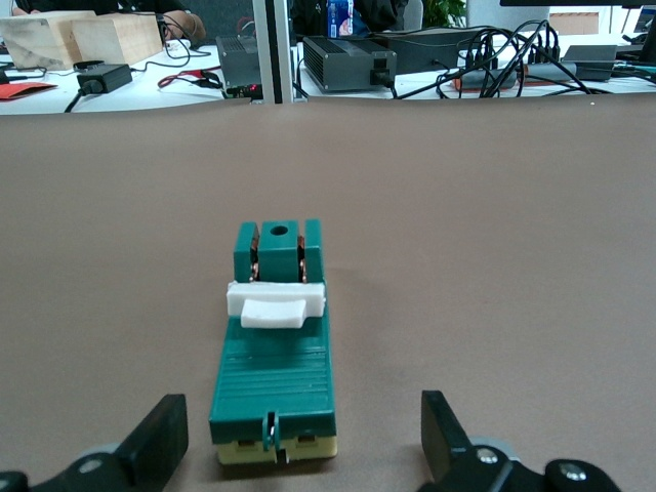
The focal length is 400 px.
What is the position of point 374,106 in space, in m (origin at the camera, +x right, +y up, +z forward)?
(0.059, 0.196, 0.537)

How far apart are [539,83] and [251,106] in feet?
1.566

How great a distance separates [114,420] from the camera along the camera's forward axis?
0.161 m

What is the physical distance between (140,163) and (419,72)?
0.575m

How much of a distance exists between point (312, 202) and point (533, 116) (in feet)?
1.137

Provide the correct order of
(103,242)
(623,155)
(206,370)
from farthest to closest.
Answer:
(623,155)
(103,242)
(206,370)

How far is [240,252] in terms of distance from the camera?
0.179 m

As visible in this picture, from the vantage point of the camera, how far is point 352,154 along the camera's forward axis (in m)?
0.397

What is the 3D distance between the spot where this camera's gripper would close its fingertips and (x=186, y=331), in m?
0.077

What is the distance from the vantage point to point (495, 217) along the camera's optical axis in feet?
0.947

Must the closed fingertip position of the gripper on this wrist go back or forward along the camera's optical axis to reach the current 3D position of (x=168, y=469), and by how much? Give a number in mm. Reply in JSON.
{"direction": "back", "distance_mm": 32}

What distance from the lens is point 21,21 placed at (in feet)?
2.630

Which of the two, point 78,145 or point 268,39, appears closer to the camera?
point 78,145

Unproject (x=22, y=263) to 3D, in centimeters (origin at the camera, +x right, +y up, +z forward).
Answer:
(-19.9, -0.9, 25.4)

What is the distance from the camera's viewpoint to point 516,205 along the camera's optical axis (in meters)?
0.303

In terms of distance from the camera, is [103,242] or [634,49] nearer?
[103,242]

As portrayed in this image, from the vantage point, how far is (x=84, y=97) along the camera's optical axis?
63.6cm

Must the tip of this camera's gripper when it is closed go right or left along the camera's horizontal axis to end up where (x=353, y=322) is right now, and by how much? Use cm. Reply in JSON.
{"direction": "right", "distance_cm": 2.2}

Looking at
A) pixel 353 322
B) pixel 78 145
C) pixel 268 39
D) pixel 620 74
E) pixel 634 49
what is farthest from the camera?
pixel 634 49

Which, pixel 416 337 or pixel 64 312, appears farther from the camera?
pixel 64 312

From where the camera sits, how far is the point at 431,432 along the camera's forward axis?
0.133 meters

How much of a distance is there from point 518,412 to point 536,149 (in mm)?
322

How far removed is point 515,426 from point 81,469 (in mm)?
147

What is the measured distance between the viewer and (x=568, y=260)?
244 millimetres

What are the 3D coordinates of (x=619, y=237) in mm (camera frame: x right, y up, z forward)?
(194, 9, 264)

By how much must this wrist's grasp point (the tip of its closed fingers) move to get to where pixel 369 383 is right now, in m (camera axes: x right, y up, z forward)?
(0.027, 0.004, 0.008)

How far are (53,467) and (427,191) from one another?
0.941 feet
